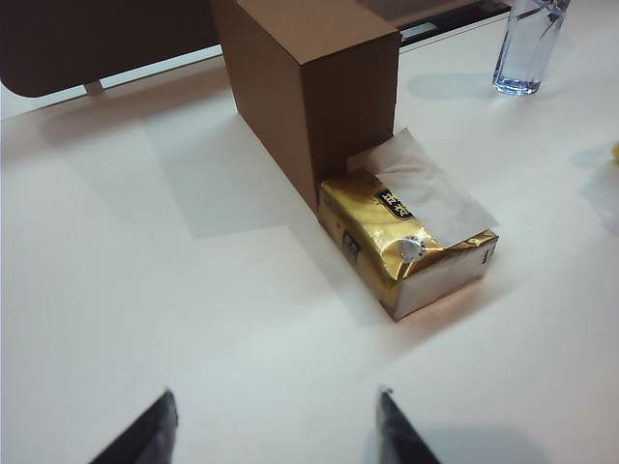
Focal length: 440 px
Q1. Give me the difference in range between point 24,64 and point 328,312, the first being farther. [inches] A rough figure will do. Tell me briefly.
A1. 8 inches more distance.

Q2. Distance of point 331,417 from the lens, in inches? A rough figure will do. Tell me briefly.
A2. Around 13 inches.

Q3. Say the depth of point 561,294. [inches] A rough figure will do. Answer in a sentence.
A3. It's about 15 inches away.

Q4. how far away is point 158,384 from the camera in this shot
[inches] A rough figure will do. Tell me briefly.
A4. About 14 inches.

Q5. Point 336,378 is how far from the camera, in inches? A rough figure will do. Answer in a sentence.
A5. I'd estimate 14 inches.

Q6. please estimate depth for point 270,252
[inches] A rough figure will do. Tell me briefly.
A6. Estimated at 17 inches.

